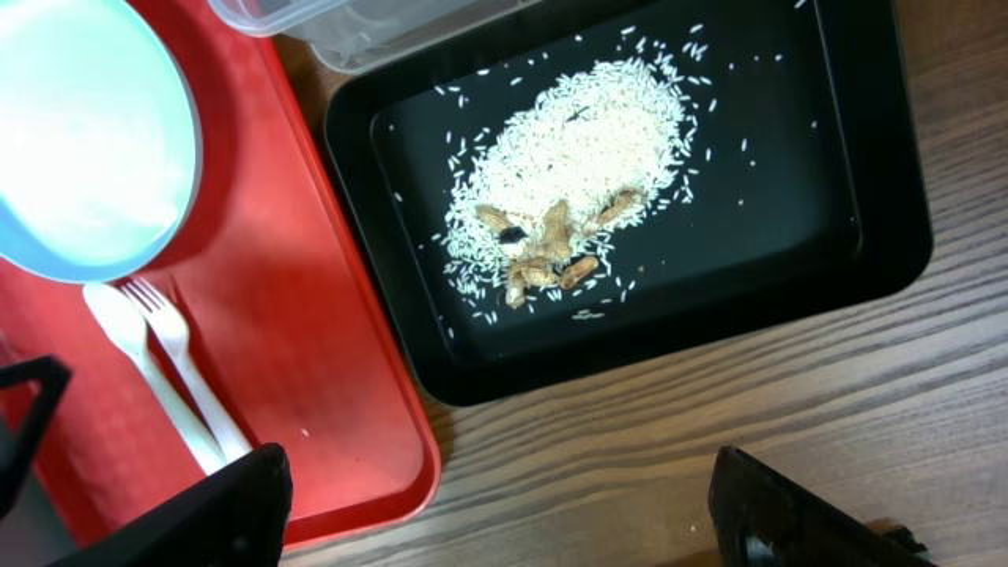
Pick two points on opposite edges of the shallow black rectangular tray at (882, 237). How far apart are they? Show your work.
True size ≈ 27.4 cm
Opposite edges: (360, 242), (905, 97)
Apparent size = sqrt((905 - 360)^2 + (242 - 97)^2) = 564 px
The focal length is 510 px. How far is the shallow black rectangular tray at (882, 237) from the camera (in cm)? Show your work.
Depth = focal length * true size / apparent size = 510 * 27.4 / 564 = 24.8 cm
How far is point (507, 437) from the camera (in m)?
0.335
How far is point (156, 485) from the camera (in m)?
0.377
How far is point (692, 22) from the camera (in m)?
0.265
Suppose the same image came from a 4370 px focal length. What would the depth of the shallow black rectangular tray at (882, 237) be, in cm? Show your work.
Depth = focal length * true size / apparent size = 4370 * 27.4 / 564 = 212.3 cm
